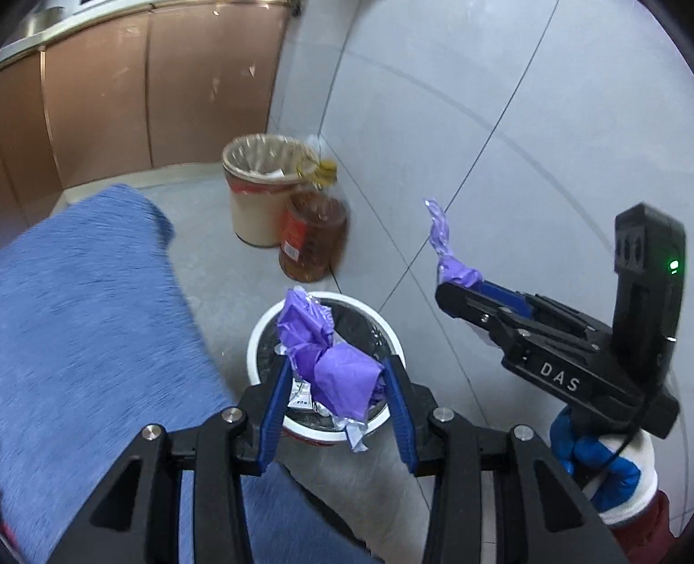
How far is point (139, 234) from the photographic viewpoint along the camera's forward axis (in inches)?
7.92

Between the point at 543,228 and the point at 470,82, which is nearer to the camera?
the point at 543,228

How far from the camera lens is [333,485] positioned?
0.495 meters

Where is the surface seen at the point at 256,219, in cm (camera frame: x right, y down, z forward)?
(-25.3, -17.5, 73.6)

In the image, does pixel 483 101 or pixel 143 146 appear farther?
pixel 143 146

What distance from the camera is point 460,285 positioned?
0.154 meters

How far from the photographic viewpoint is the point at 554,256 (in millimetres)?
255

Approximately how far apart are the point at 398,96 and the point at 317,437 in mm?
601

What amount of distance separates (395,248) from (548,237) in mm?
322

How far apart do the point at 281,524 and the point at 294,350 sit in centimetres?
11.3

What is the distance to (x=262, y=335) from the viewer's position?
15.92 inches

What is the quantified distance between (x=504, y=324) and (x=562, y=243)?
216mm

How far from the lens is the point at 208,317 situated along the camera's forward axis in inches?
25.84

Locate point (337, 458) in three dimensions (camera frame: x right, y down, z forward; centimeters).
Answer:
(-1.9, 39.9, 53.7)

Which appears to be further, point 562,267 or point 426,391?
point 562,267

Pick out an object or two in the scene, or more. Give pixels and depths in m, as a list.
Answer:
- white bin [257, 342]: 0.386 m
- amber oil bottle [313, 237]: 0.677 m
- beige lined bin [257, 197]: 0.664 m
- grey tiled floor [225, 290]: 0.719 m

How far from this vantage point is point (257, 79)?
72.5 centimetres

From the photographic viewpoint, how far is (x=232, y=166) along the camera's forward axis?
61.6 cm
